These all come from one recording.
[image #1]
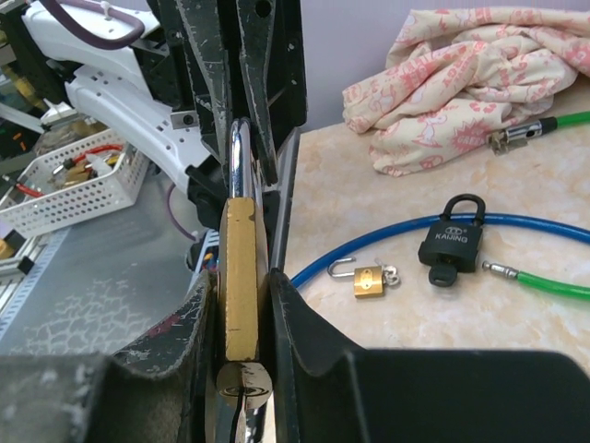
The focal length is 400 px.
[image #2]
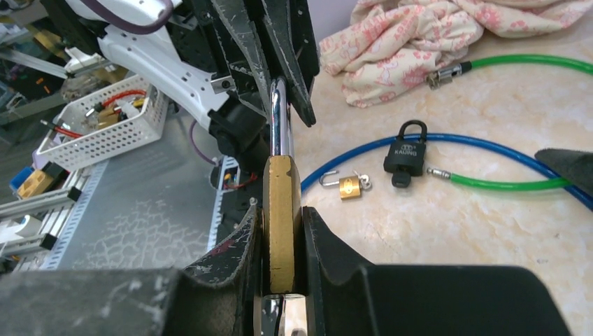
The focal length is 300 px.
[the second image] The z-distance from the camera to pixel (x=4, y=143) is 297.9 centimetres.
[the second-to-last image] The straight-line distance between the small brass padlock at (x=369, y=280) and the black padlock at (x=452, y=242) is 9.4 centimetres.
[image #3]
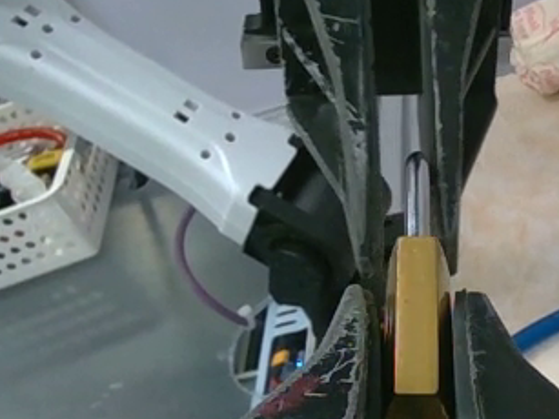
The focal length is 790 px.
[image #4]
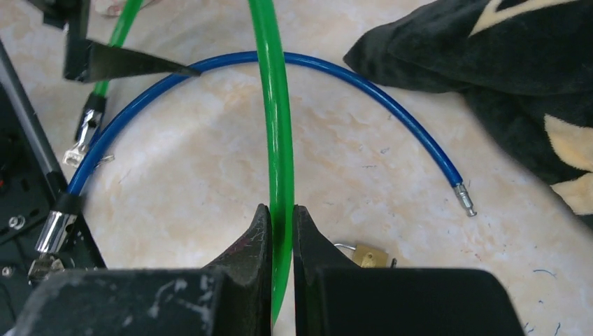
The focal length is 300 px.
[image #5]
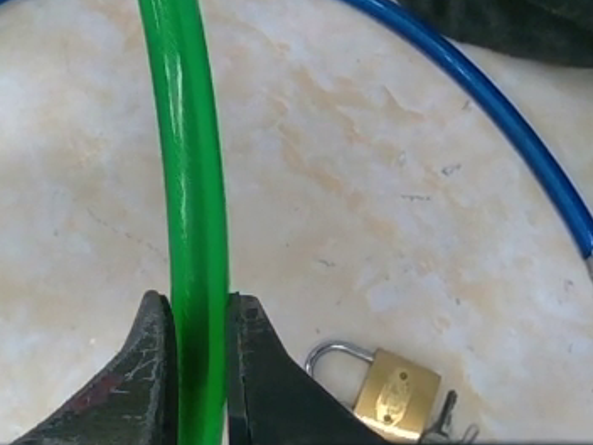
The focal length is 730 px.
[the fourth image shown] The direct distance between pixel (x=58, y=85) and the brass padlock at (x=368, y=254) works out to 41.1 centimetres.
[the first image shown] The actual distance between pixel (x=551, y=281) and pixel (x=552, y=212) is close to 9.9 centimetres.
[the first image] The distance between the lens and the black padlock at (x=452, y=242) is 42.9 centimetres.
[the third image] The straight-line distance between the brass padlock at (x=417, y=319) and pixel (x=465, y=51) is 7.6 centimetres.
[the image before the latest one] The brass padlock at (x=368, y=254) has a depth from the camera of 28.7 centimetres.
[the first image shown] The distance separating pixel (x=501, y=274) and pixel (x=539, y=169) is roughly 16.8 centimetres.
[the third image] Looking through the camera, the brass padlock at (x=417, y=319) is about 12.1 centimetres away.
